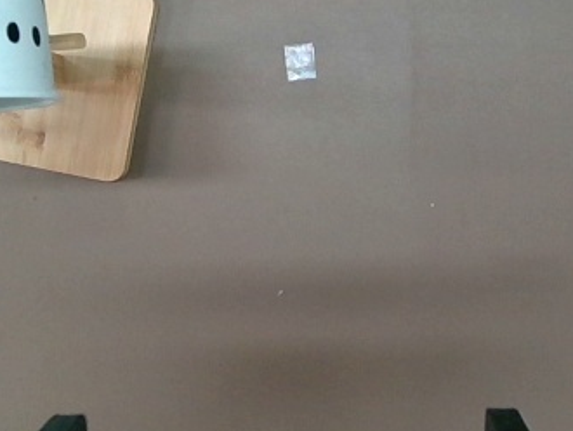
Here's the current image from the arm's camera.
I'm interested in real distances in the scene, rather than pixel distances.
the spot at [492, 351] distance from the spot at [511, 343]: 0.018 m.
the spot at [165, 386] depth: 0.591 m.
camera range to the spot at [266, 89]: 0.556 m.
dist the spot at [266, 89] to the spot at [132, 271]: 0.191 m.
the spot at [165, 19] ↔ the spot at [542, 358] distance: 0.424 m.
